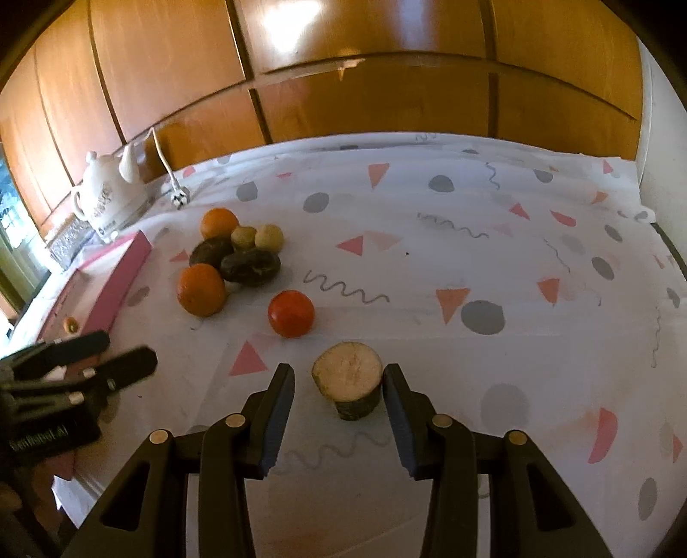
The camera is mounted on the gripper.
Looking at the spot at (273, 410) and the patterned cloth at (472, 266), what sits nearer the lens is the spot at (273, 410).
The straight-line distance between the spot at (357, 440) and the patterned cloth at (472, 266) is 0.144 metres.
In terms of distance to the camera, between the spot at (357, 440) and the spot at (181, 298) the larger belongs to the spot at (181, 298).
Between the spot at (181, 298) and the spot at (563, 272), the distance is 0.298 metres.
As far as I can tell, the spot at (563, 272) is 0.156 metres from the camera.
The estimated depth of the spot at (155, 199) from the camera is 0.440 metres.
Of the pair the spot at (172, 138) and the spot at (250, 87), the one farther out is the spot at (172, 138).
In the real scene, the spot at (250, 87) and the spot at (155, 199) are separated by 0.307 metres, point to point.
